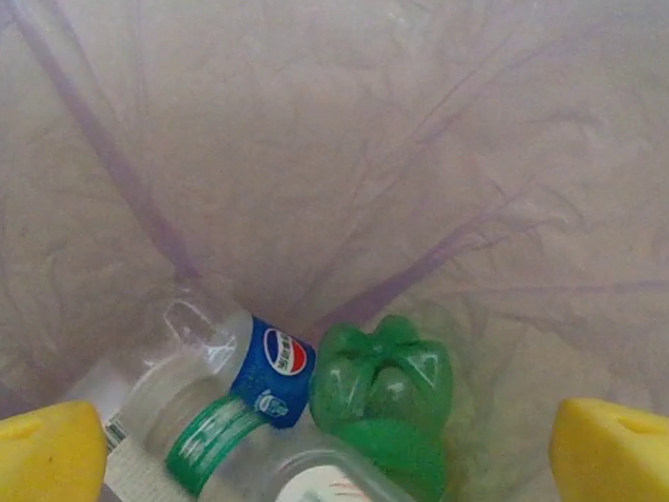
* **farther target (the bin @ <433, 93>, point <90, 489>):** bin @ <433, 93>
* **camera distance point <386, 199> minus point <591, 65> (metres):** 0.069
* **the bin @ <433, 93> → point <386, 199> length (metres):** 0.050
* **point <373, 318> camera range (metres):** 0.262
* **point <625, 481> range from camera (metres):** 0.076
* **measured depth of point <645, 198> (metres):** 0.142
